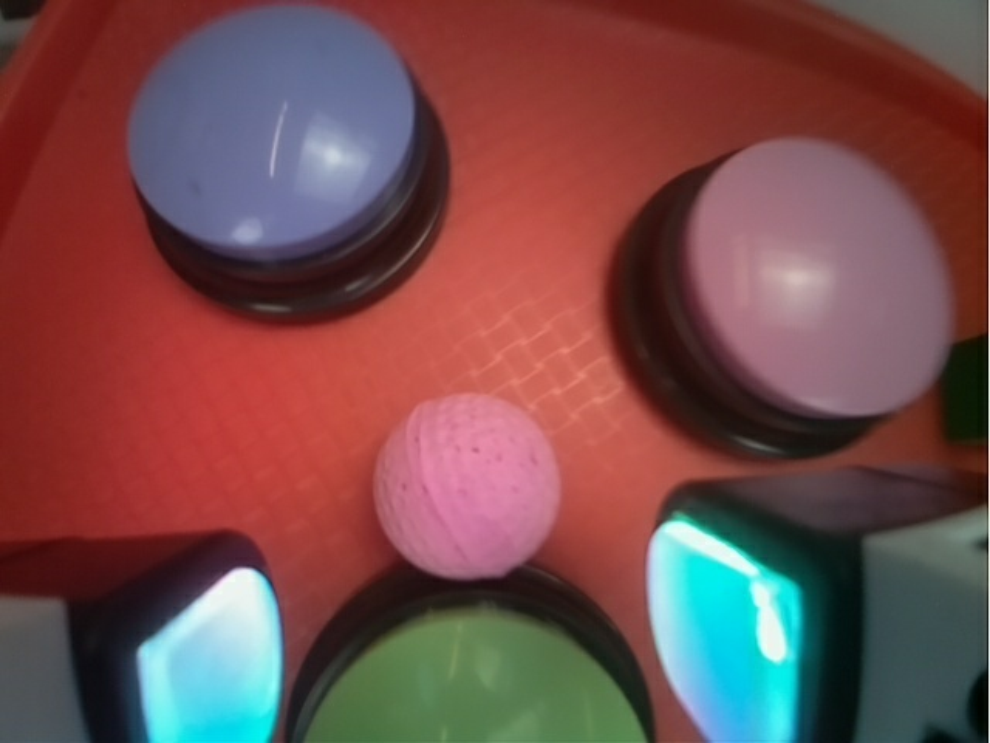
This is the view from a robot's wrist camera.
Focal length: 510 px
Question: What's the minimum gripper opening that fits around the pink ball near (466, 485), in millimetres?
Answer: 39 millimetres

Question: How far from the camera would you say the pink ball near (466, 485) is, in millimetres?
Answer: 100 millimetres

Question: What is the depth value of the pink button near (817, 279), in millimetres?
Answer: 111 millimetres

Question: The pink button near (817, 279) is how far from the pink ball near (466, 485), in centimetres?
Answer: 9.1 centimetres

